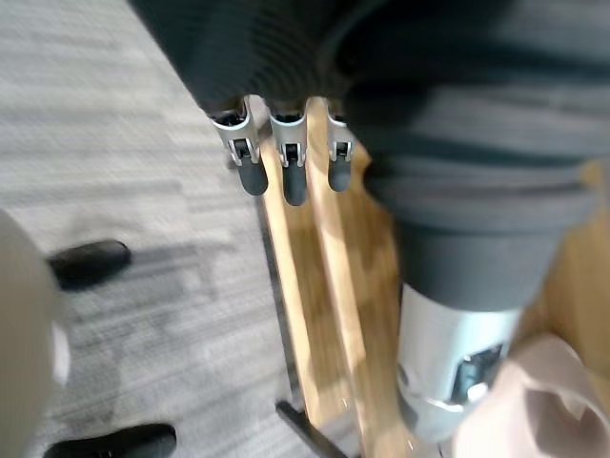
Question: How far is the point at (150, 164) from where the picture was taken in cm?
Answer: The range from the camera to the point at (150, 164) is 52.3 centimeters.

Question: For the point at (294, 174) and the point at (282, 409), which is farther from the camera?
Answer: From the camera's viewpoint, the farther of the point at (294, 174) and the point at (282, 409) is the point at (282, 409).

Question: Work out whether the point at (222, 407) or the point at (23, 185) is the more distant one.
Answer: When the point at (222, 407) and the point at (23, 185) are compared by camera distance, the farther is the point at (222, 407).

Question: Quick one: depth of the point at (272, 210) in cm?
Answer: From where the picture was taken, the point at (272, 210) is about 52.7 centimeters away.

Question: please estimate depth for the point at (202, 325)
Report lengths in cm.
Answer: In camera coordinates, the point at (202, 325) has a depth of 54.3 centimeters.

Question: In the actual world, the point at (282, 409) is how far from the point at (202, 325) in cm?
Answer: Measured in 3D, the distance from the point at (282, 409) to the point at (202, 325) is 23.0 centimeters.

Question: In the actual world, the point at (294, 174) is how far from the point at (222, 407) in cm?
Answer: Measured point to point, the point at (294, 174) and the point at (222, 407) are 56.5 centimeters apart.

